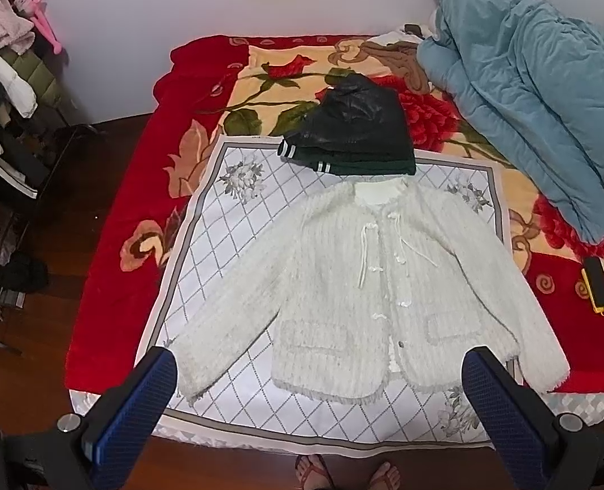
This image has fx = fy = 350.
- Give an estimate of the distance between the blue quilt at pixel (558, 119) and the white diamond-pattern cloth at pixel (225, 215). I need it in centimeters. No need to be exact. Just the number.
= 95
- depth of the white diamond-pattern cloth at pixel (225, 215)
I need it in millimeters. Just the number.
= 857
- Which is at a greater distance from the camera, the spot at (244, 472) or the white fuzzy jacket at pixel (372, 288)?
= spot at (244, 472)
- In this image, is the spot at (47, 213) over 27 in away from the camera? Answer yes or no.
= yes
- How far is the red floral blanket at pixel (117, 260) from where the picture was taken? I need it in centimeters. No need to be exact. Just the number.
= 82
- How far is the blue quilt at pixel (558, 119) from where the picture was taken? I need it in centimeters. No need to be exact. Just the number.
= 72
